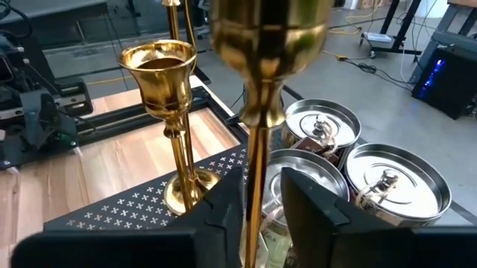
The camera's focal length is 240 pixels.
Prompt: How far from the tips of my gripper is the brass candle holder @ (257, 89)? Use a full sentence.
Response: Distance from the claw tips to the brass candle holder @ (257, 89) is estimated at 5.0 cm.

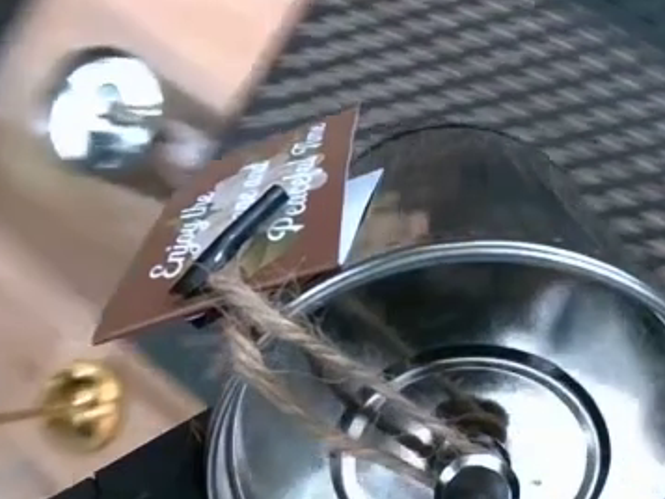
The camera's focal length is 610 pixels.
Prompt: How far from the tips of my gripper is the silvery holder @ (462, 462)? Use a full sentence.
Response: Distance from the claw tips to the silvery holder @ (462, 462) is estimated at 3.0 cm.

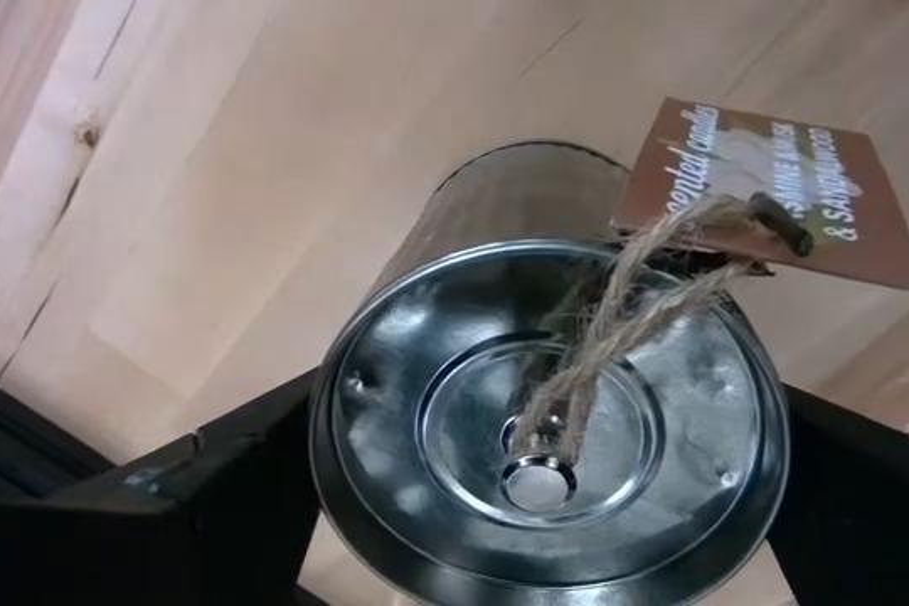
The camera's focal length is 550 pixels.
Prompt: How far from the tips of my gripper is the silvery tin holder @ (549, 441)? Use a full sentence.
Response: Distance from the claw tips to the silvery tin holder @ (549, 441) is estimated at 2.7 cm.

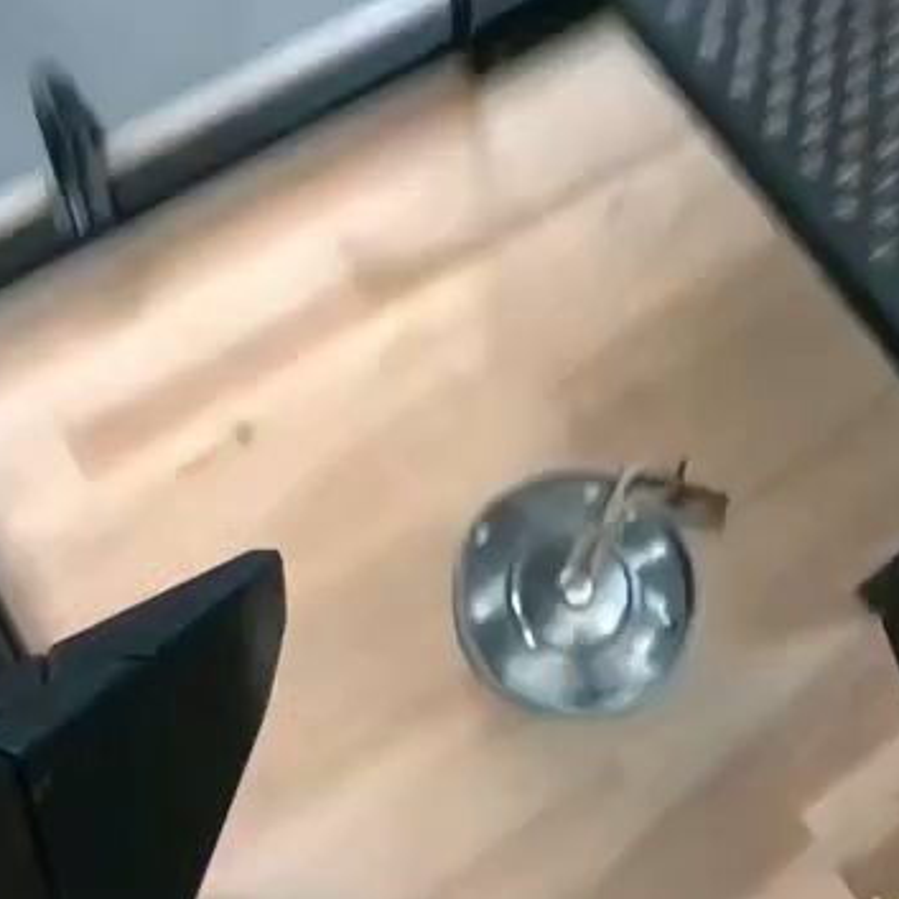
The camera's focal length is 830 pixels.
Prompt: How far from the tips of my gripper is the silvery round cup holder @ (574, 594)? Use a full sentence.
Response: Distance from the claw tips to the silvery round cup holder @ (574, 594) is estimated at 19.9 cm.

